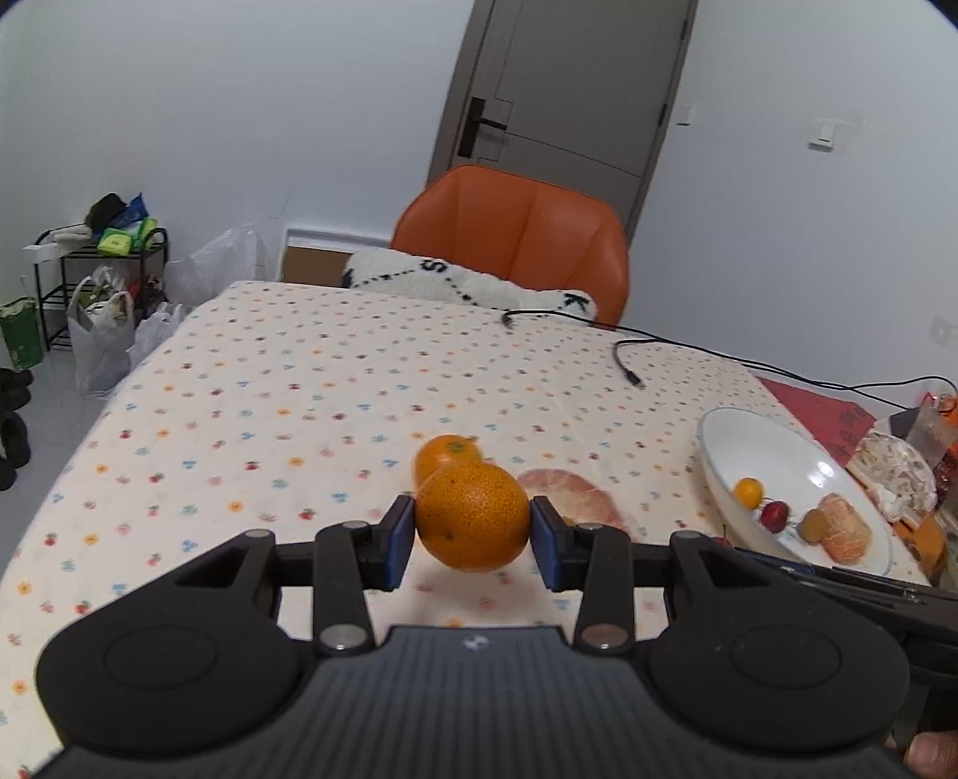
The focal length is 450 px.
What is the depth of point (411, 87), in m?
1.299
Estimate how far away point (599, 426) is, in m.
0.352
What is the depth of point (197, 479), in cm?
20.2
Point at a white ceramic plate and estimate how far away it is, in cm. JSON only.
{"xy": [740, 444], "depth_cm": 34.1}
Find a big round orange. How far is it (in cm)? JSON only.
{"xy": [470, 507], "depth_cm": 13.5}
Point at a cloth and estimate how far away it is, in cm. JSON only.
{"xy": [390, 271], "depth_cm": 77.7}
